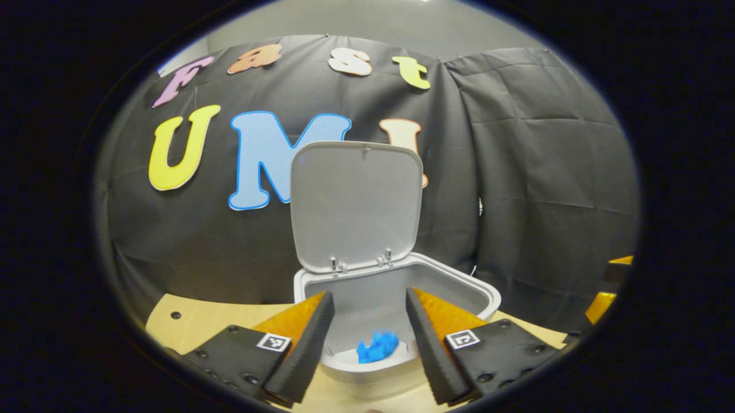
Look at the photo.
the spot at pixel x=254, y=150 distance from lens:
45 centimetres
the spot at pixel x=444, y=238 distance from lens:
77 centimetres
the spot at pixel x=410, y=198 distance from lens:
31 centimetres
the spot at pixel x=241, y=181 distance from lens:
44 centimetres
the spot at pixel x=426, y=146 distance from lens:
69 centimetres
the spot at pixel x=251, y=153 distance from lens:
44 centimetres
